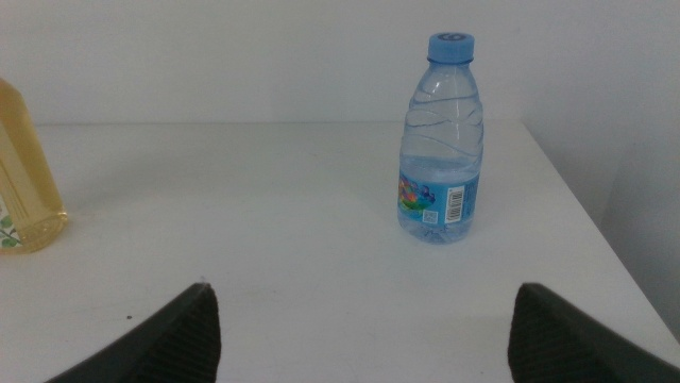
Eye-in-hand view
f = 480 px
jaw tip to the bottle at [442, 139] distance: 25.7 cm.
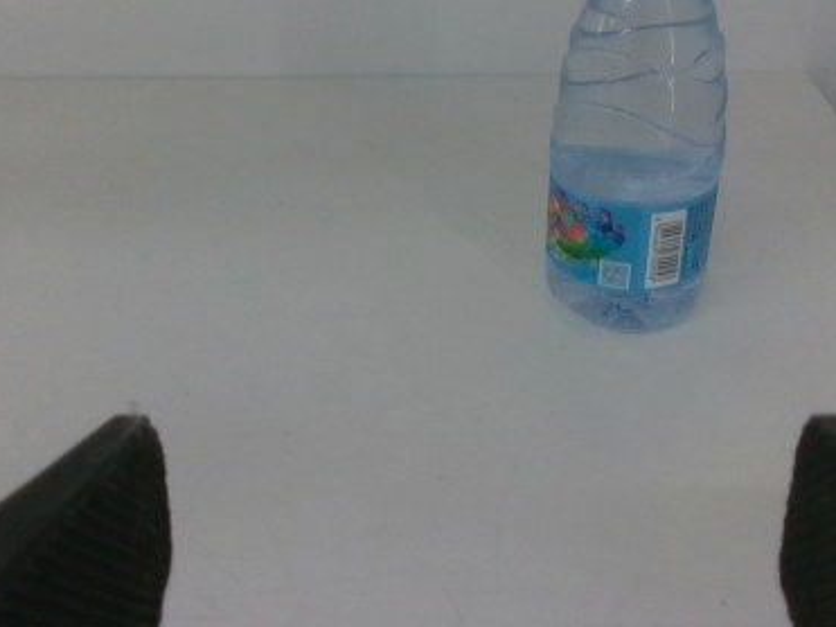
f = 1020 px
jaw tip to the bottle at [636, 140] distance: 25.9 cm.
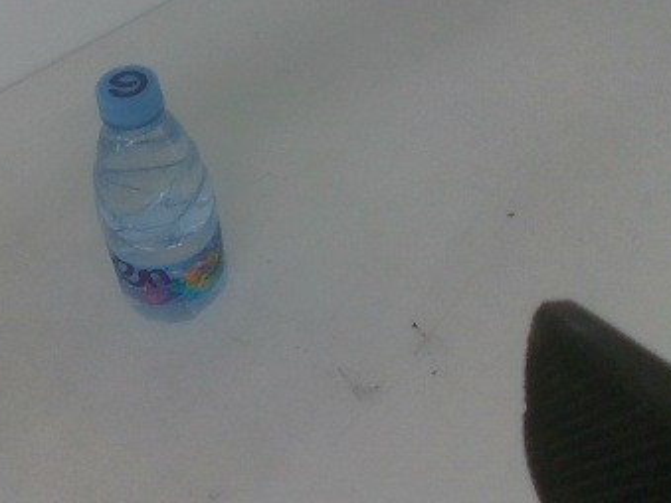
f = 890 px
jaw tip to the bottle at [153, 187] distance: 32.9 cm.
